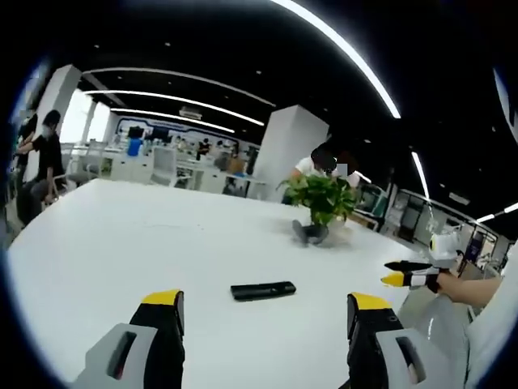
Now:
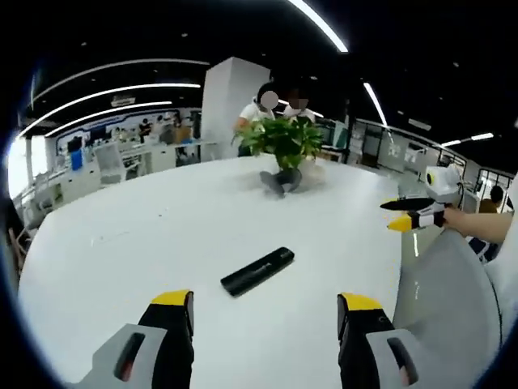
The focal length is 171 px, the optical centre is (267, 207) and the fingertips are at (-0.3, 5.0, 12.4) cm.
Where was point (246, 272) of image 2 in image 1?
[253, 288]
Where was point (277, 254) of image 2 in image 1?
[282, 284]
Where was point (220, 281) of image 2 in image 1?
[230, 287]
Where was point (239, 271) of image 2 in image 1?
[249, 285]
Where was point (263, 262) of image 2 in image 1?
[269, 287]
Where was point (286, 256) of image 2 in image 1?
[289, 289]
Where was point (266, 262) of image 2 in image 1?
[272, 287]
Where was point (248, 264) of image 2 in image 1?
[257, 284]
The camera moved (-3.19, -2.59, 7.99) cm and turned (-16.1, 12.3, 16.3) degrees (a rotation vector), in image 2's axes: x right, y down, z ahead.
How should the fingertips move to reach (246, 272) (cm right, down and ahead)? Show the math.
Match in image 1: (253, 288)
Lens distortion: too large to triangulate
Estimated depth ≈ 27.5 cm
Right of the camera ≈ -3.6 cm
Down from the camera ≈ 11.0 cm
From the fingertips = (right, down, depth) - fingertips = (-3.6, 11.0, 27.5) - (-0.3, 5.0, 12.4) = (-3.3, 6.0, 15.1) cm
If I closed now, would that point be between the fingertips? no
